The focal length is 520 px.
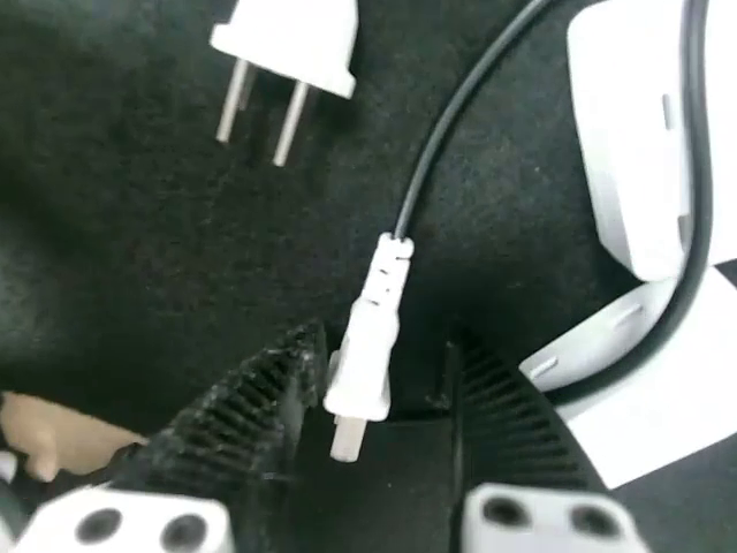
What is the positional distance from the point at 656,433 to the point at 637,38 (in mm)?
98

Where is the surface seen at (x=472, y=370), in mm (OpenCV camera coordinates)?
(23, 21, 107)

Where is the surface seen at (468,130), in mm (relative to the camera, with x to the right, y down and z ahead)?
(21, -28, 105)

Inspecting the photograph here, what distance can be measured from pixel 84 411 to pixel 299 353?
0.071 metres

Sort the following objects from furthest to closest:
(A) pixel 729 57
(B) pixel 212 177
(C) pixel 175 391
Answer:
(C) pixel 175 391, (B) pixel 212 177, (A) pixel 729 57

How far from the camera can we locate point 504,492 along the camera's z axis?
7.8 centimetres

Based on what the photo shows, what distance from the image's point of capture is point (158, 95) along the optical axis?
0.341 ft

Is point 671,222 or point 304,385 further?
point 304,385

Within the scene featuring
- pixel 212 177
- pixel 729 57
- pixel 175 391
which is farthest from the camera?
pixel 175 391

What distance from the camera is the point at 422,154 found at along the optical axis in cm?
10.6

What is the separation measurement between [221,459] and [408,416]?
0.062 m

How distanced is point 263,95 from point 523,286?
2.77 inches

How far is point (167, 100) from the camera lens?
10.4 centimetres

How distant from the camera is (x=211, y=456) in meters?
0.089

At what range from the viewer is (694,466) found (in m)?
0.142

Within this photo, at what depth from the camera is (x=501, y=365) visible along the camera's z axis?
107 mm

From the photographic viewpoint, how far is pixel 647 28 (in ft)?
0.258

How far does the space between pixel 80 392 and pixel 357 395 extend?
0.260 ft

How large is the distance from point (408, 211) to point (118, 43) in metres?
0.065

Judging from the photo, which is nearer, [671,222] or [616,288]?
[671,222]

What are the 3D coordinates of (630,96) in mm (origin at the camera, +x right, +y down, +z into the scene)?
(42, -27, 82)

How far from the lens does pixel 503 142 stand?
0.106 metres

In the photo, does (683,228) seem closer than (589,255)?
Yes
